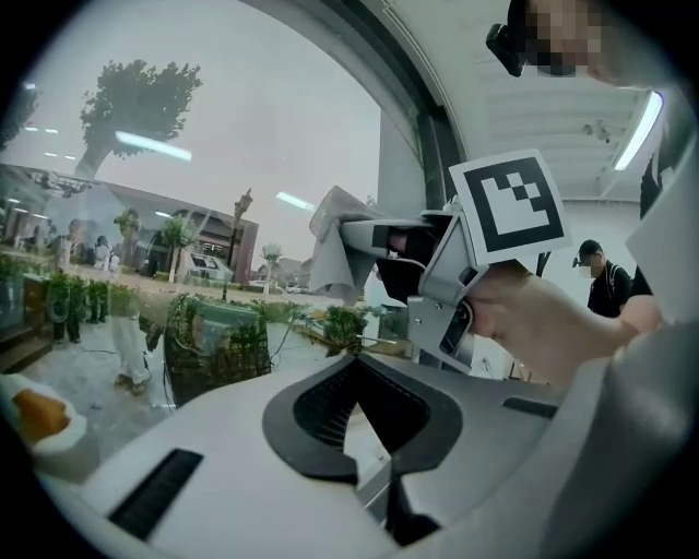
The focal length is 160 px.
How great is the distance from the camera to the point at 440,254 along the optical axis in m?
0.100

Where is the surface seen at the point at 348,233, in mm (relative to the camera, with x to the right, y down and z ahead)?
(-3, -45, 171)

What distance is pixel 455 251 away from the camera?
95mm

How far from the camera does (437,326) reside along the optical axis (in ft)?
0.397

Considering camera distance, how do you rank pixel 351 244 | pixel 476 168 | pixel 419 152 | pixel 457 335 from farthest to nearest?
pixel 419 152 > pixel 351 244 > pixel 457 335 > pixel 476 168

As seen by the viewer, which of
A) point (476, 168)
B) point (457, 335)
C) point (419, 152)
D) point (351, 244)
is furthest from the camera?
point (419, 152)

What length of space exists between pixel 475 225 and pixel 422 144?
1165 mm

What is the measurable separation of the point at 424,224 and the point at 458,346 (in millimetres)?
108

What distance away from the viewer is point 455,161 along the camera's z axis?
2.380 feet

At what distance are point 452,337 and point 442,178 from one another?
95.0cm

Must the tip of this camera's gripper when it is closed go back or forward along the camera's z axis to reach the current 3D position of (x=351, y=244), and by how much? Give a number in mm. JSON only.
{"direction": "forward", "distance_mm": 61}

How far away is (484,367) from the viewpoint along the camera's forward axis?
3.238ft

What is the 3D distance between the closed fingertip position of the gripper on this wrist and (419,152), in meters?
1.171

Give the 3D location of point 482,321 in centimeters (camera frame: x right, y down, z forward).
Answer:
(10.2, 3.6, 10.7)

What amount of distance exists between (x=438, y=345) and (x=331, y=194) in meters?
0.191

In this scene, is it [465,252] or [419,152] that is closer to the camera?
[465,252]

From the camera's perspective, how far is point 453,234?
94 millimetres

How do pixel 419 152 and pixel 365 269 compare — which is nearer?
pixel 365 269

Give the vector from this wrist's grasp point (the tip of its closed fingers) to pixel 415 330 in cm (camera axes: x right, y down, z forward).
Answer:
(4.6, -0.7, 2.2)

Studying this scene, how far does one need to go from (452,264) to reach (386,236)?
0.210 ft

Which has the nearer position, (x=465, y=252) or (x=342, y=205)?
(x=465, y=252)

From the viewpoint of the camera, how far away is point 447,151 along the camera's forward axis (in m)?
0.753

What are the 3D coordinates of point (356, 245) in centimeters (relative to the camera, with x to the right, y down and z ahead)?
(0.5, -3.2, 16.7)

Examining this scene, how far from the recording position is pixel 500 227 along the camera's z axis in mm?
75

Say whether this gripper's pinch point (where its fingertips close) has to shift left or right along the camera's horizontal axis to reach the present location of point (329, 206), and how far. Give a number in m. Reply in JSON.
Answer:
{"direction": "left", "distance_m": 0.034}

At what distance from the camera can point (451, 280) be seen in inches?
3.82

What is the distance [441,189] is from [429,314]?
0.900 meters
